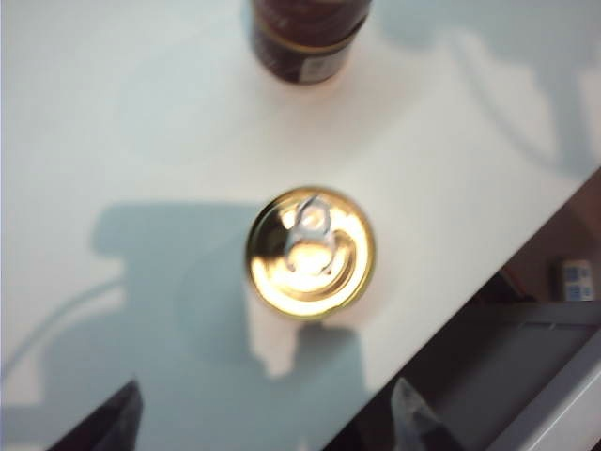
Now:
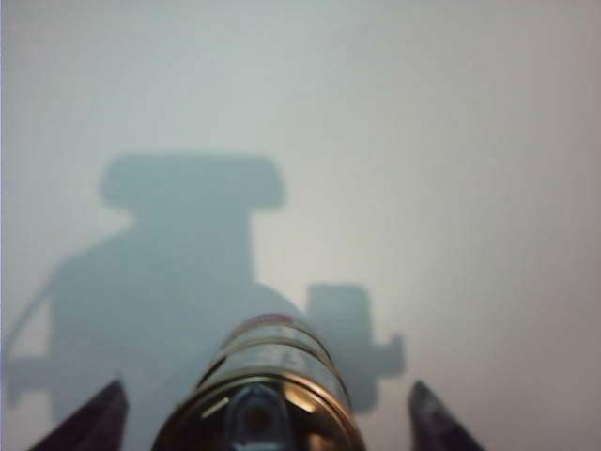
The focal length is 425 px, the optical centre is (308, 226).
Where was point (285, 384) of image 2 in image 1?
moved
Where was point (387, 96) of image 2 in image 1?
out of view
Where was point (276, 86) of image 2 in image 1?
out of view
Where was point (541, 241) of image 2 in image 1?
out of view
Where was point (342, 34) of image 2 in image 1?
out of view
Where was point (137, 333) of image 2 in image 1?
out of view
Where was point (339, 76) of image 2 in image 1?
out of view
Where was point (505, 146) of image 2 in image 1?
out of view
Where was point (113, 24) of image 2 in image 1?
out of view
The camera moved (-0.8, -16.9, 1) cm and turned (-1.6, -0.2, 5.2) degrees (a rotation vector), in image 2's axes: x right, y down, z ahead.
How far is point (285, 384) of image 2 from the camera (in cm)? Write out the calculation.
In image 1: it moved, so can't triangulate
Depth ≈ 10.3 cm
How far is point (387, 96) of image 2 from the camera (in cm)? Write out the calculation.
In image 1: out of view, so can't triangulate
Depth ≈ 22.4 cm
